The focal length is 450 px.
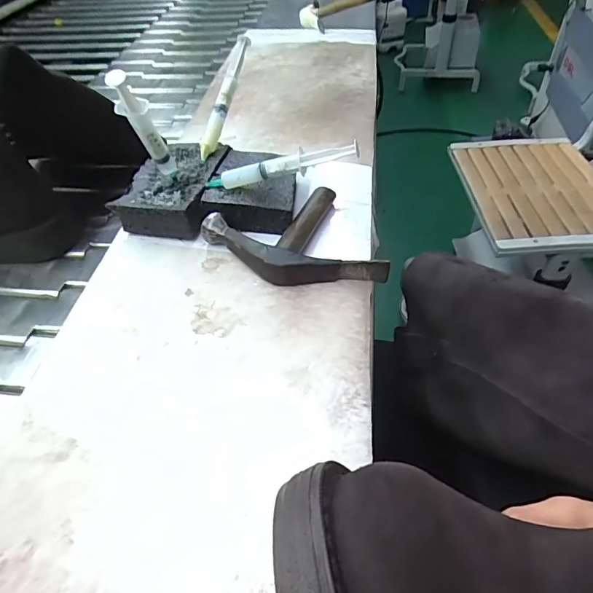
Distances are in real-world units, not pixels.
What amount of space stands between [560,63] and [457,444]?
1.756m

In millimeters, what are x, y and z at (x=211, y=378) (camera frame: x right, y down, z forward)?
(-62, 60, 329)

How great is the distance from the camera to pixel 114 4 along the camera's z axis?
57.64 inches

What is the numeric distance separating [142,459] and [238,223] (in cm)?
23.2

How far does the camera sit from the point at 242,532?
26.2 centimetres

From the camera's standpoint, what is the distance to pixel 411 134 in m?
2.055

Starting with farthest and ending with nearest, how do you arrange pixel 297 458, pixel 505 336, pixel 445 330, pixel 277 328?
pixel 445 330
pixel 277 328
pixel 505 336
pixel 297 458

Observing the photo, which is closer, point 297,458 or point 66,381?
point 297,458

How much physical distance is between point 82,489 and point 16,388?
173 mm

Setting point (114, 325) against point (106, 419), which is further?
point (114, 325)

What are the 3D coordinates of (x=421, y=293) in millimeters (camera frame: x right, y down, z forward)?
(115, -3, 415)

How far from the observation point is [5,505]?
27.0cm

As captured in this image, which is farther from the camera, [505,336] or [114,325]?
[114,325]

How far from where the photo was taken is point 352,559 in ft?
0.421

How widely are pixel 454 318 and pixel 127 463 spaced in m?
0.277

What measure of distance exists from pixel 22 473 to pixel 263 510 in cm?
15.5

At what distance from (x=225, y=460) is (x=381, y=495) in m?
0.168

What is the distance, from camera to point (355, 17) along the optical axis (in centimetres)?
88.4

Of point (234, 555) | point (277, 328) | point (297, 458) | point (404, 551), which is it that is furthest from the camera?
point (277, 328)

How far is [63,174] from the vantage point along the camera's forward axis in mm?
622

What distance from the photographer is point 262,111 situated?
2.011 feet

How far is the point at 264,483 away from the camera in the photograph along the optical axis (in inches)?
10.91

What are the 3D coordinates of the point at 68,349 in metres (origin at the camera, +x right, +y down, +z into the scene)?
(-0.178, 0.041, 0.353)
